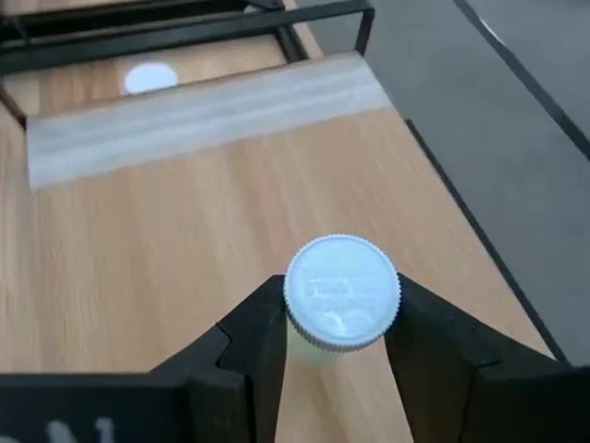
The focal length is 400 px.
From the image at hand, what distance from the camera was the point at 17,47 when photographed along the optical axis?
0.423 m

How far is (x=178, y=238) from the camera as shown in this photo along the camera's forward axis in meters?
0.179

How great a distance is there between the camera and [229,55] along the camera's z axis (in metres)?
0.465

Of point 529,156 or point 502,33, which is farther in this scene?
point 502,33

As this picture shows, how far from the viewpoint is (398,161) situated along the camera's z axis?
0.695 feet

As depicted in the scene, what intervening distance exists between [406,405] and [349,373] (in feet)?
0.235

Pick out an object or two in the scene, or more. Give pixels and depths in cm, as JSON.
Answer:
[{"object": "teal-green bottle", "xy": [341, 297], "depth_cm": 8.6}]

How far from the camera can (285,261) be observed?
177 mm

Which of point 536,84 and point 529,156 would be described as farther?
point 536,84

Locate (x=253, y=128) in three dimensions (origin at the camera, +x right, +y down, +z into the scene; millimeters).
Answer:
(-22, -50, 215)

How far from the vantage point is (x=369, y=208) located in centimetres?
19.5

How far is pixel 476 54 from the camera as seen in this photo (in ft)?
5.772

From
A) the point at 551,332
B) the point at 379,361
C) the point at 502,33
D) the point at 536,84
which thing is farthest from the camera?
the point at 502,33

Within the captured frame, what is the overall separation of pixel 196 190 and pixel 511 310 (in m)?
0.154

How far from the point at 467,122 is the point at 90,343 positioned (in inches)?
63.84

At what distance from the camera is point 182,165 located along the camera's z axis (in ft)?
0.654

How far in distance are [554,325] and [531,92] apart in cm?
101.3

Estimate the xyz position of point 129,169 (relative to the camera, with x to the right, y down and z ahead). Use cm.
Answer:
(-8.1, -2.6, 19.5)
